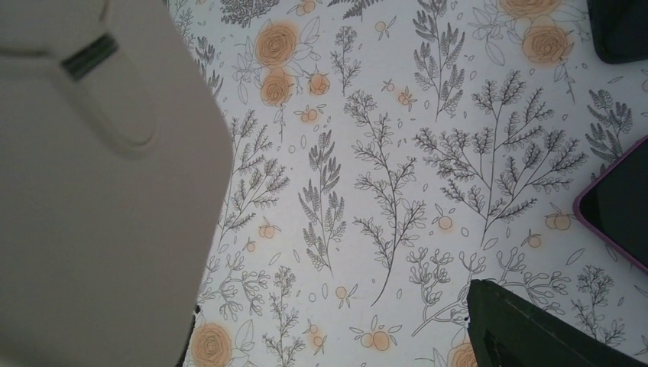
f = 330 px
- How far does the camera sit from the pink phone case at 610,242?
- 19.0cm
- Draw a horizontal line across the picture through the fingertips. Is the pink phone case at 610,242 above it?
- yes
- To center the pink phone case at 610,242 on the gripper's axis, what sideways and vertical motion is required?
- right 16.3cm, then down 4.0cm
